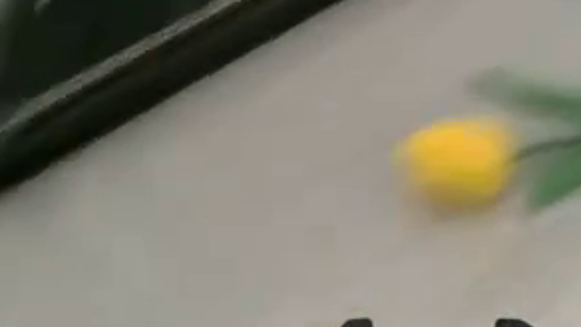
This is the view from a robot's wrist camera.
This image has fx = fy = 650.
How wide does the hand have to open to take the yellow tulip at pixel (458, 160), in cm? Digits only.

4.7

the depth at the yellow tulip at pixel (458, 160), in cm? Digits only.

26.9

